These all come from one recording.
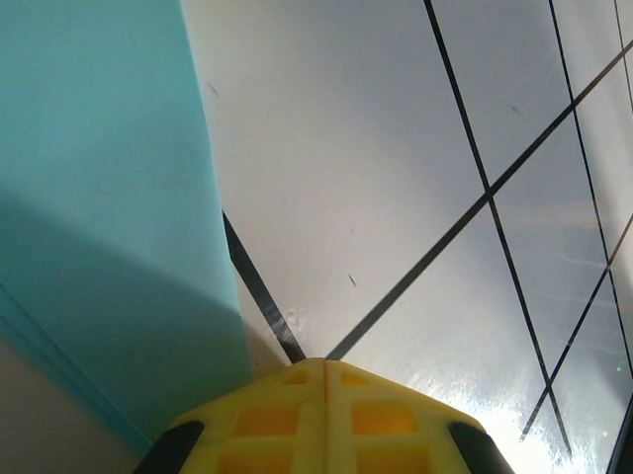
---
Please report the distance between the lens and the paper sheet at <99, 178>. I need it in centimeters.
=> approx. 7 centimetres
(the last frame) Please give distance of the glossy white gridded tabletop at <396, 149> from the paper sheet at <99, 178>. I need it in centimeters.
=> approx. 8 centimetres
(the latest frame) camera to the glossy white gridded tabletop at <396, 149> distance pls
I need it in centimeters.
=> approx. 12 centimetres
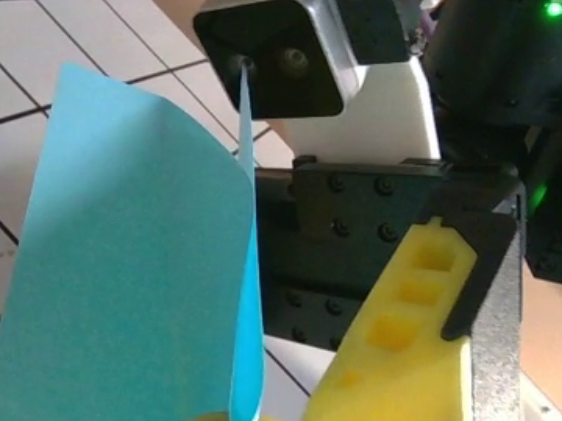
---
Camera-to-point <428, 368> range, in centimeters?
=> approx. 13 centimetres
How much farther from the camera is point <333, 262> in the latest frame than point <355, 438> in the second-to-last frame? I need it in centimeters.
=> 15 centimetres
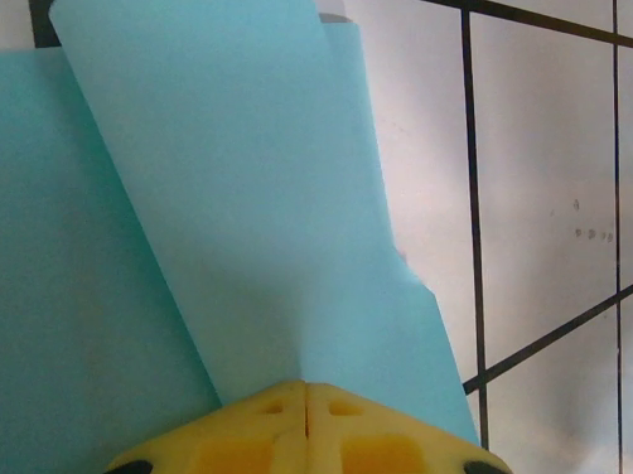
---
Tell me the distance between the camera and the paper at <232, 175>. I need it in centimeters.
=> approx. 8 centimetres
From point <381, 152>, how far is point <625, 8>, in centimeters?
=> approx. 16 centimetres
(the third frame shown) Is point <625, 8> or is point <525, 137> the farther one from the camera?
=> point <625, 8>
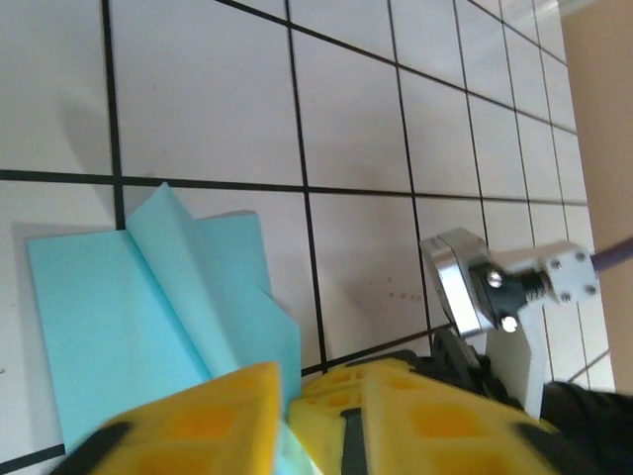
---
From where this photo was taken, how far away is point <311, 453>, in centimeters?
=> approx. 18 centimetres
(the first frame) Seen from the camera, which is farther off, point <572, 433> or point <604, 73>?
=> point <604, 73>
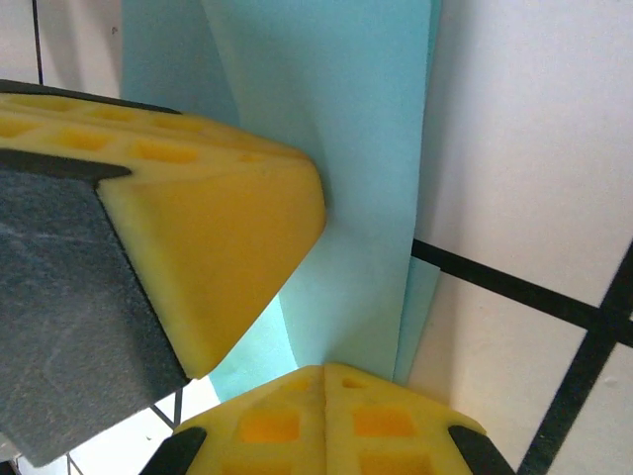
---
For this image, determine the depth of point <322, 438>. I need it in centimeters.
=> approx. 6 centimetres
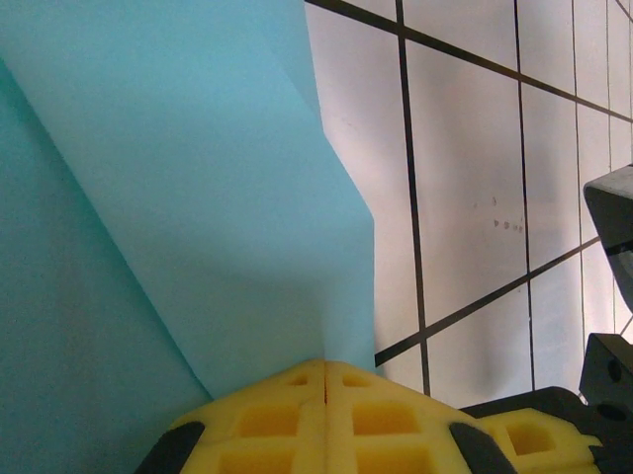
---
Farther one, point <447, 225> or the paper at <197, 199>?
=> point <447, 225>
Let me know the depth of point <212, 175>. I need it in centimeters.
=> approx. 7 centimetres
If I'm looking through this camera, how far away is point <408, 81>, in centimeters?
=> approx. 13 centimetres
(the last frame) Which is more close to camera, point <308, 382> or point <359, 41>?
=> point <308, 382>
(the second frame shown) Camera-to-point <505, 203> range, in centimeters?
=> approx. 17 centimetres
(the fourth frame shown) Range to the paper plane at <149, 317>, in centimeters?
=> approx. 16 centimetres
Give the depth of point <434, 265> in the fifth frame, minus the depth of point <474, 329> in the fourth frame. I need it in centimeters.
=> -9 centimetres
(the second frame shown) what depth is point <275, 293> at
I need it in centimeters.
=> approx. 22 centimetres
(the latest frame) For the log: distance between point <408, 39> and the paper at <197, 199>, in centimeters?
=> approx. 10 centimetres
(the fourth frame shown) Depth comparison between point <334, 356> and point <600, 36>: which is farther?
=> point <600, 36>
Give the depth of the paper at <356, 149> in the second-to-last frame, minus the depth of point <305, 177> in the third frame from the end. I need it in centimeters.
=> -15 centimetres
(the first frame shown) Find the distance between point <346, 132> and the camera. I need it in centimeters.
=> approx. 10 centimetres
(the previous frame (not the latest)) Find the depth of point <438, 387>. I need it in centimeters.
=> approx. 8 centimetres
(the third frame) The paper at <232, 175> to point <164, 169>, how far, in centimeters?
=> approx. 1 centimetre
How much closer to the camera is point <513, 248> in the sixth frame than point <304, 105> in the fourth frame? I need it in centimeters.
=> 5 centimetres
